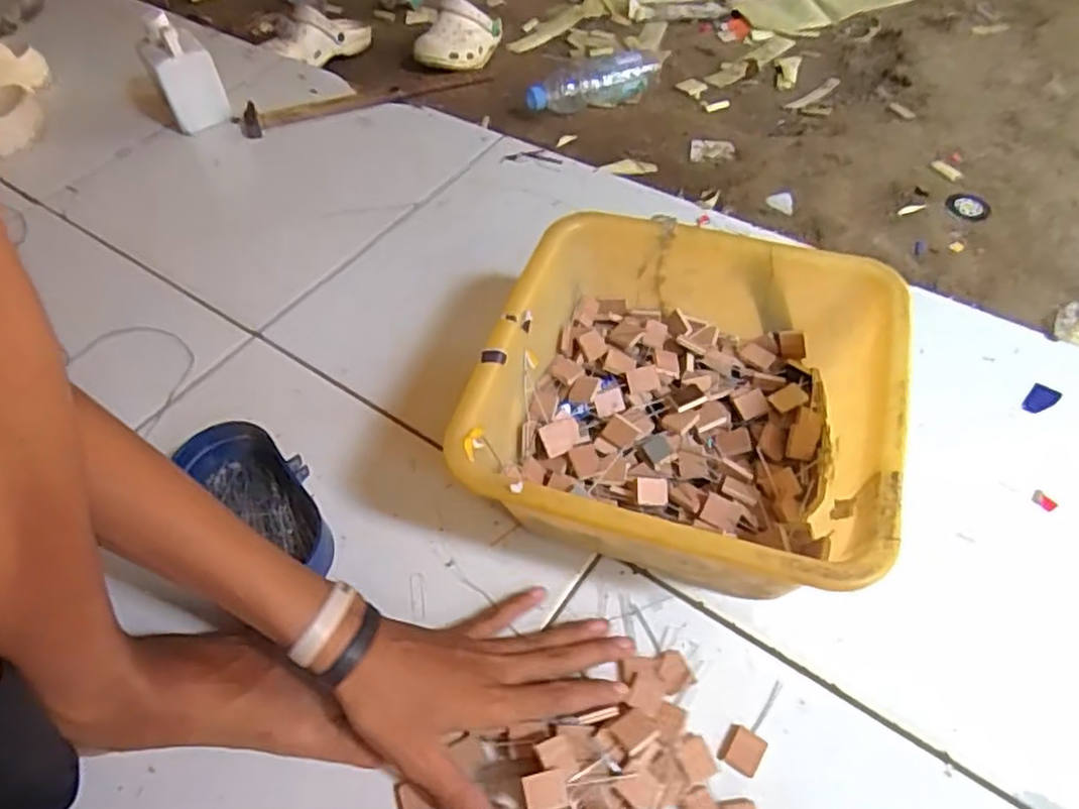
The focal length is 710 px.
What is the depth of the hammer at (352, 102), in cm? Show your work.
Edges: (242, 112), (490, 81)
True size parallel to the image plane ≈ 33.1 cm
Size in the image = √((490 − 242)² + (112 − 81)²) = 250 px
Depth = focal length × true size ÷ size in the image = 710 × 33.1 ÷ 250 = 94.0 cm
